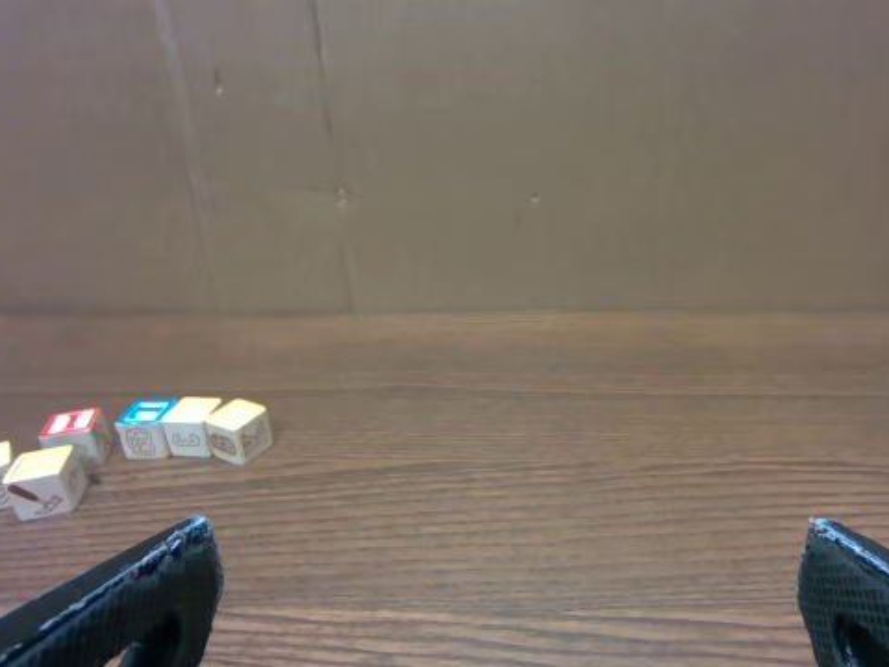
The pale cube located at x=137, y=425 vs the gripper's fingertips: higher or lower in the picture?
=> higher
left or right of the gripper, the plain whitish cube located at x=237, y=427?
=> left
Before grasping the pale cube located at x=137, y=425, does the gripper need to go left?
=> yep
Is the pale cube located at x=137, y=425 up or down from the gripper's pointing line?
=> down
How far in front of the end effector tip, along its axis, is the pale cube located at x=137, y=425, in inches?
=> ~11 inches
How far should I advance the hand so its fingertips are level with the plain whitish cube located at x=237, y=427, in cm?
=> ~27 centimetres
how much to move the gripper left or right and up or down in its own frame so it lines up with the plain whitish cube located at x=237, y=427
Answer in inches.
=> 7 inches to the left, 6 inches down
